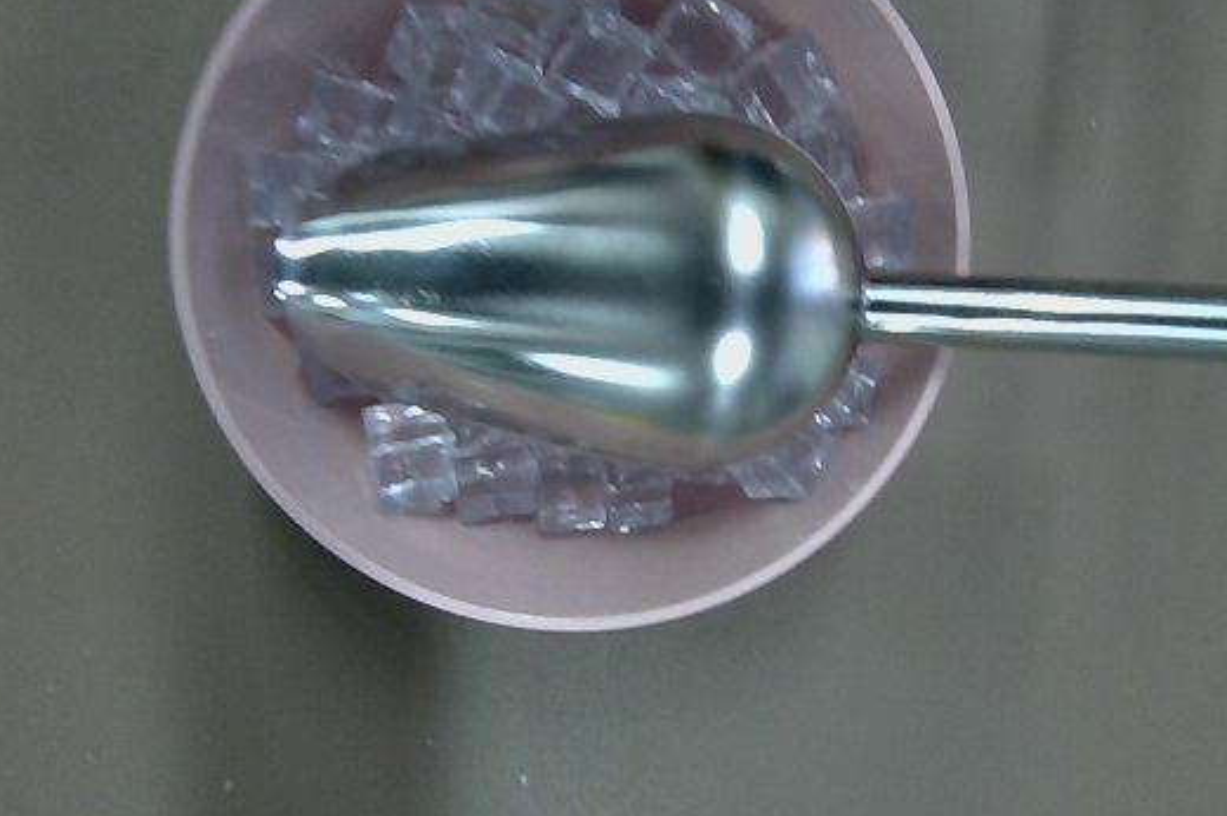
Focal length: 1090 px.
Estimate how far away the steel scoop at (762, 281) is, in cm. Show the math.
Actual span ~ 7.9 cm
Edges: (735, 120), (788, 429)
Span in the image = sqrt((788 - 735)**2 + (429 - 120)**2) = 314 px
Depth = focal length * actual span / span in the image = 1090 * 7.9 / 314 = 27.4 cm
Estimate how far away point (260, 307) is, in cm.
29.5
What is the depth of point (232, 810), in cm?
36.9
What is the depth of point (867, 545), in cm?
38.7
